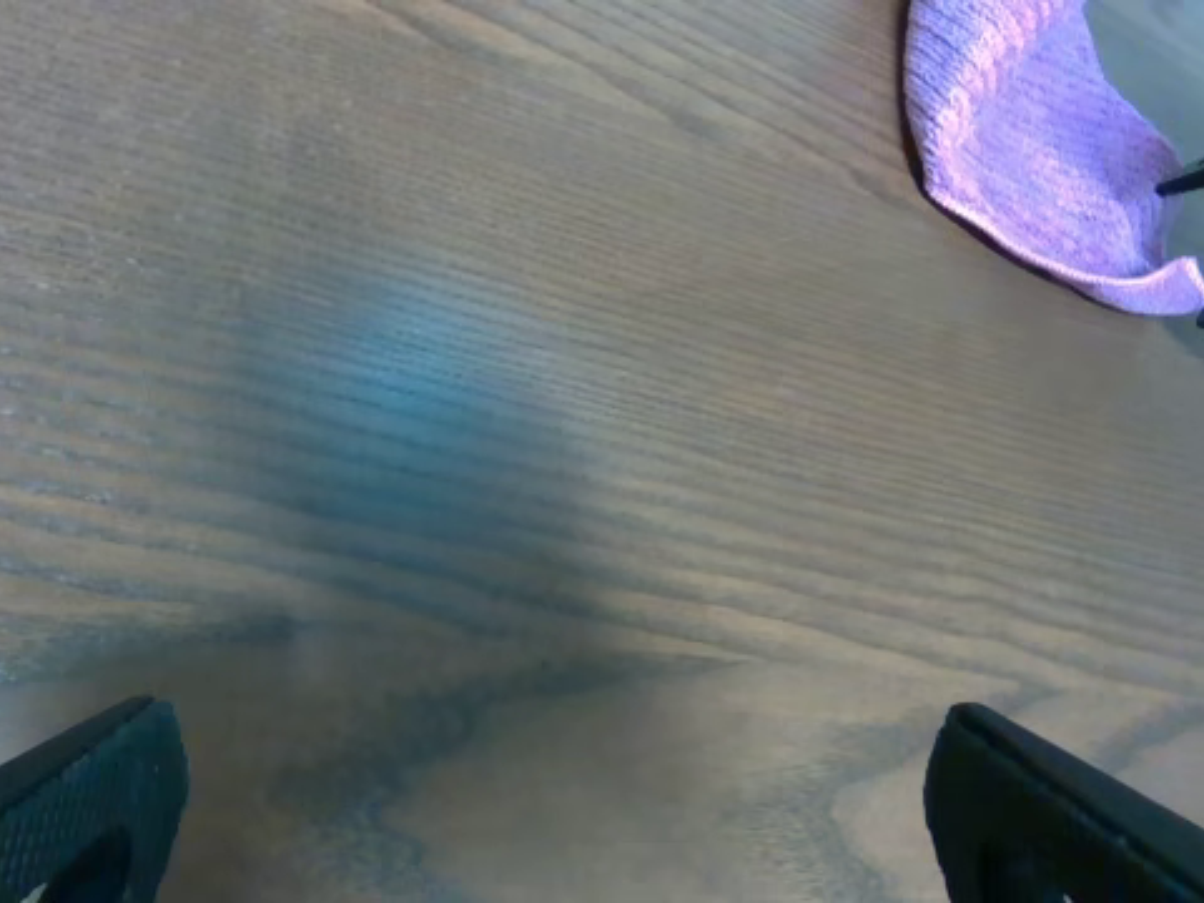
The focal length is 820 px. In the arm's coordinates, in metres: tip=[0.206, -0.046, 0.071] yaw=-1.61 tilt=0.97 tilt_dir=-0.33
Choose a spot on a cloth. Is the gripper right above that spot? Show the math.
Cloth: pixel (1047, 161)
Going straight down, the gripper lands at: (379, 782)
Gap right in the image ≈ 0.265 m
Gap up in the image ≈ 0.262 m
Image right, in the arm's axes = (cos(yaw), sin(yaw)) = (cos(-1.61), sin(-1.61)) = (-0.039, -0.999)
Image up, in the arm's axes = (-sin(yaw), cos(yaw)) = (0.999, -0.039)
Move = gap right × image right + gap up × image up = 0.265 × (-0.039, -0.999) + 0.262 × (0.999, -0.039) = (0.251, -0.275) m
Target = tip + move = (0.206, -0.046) + (0.251, -0.275) = (0.457, -0.321) m
Distance to move = √(0.251² + (-0.275)²) = 0.372 m
Lined up (within 0.02 m)? 0.372 ≥ 0.02, so no
